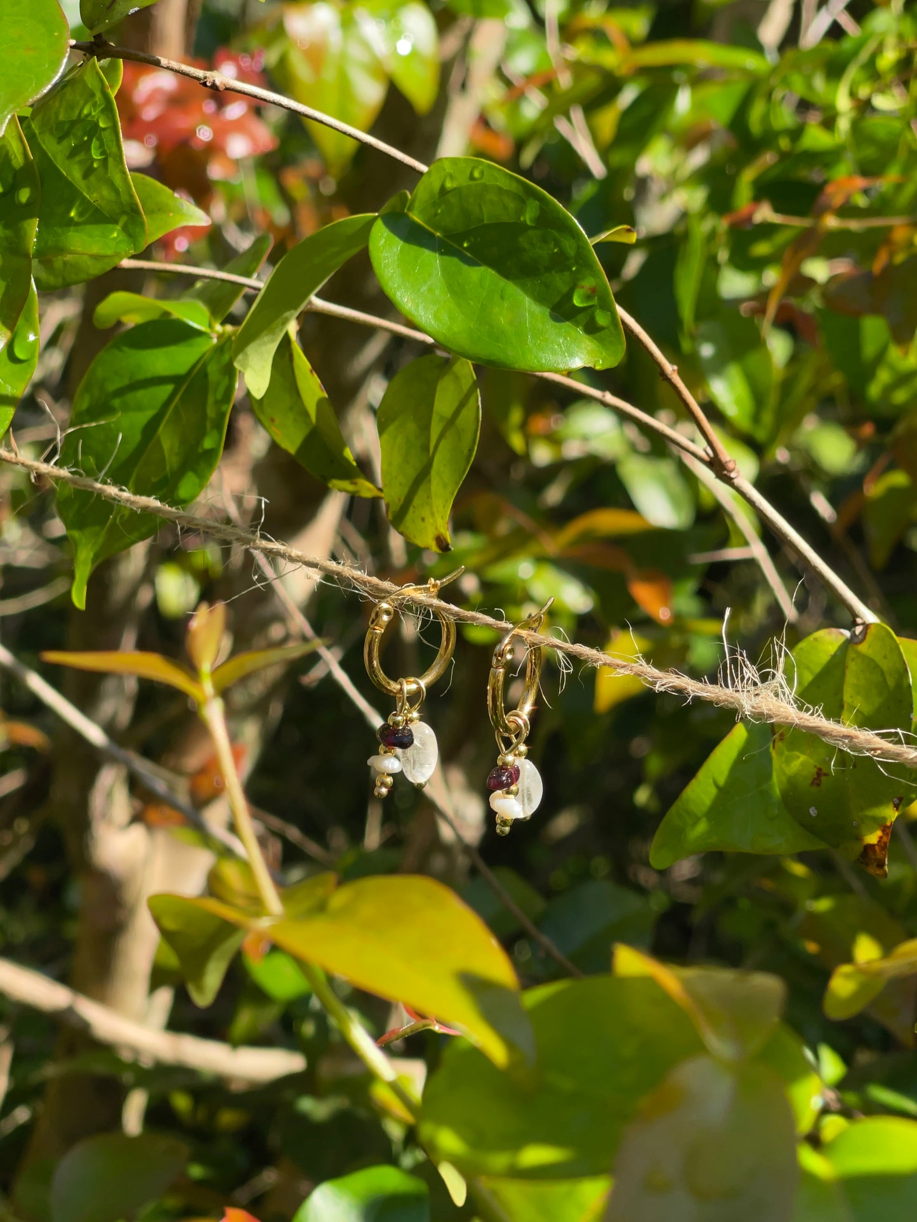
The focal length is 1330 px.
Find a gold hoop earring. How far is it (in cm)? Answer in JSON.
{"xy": [514, 731], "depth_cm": 21.3}
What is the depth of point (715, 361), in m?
0.30
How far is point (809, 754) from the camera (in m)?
0.19
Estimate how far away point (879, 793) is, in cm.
19.1
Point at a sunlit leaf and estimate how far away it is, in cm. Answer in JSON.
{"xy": [143, 434], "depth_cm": 21.2}
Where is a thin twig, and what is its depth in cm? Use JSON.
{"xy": [629, 412], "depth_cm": 20.5}
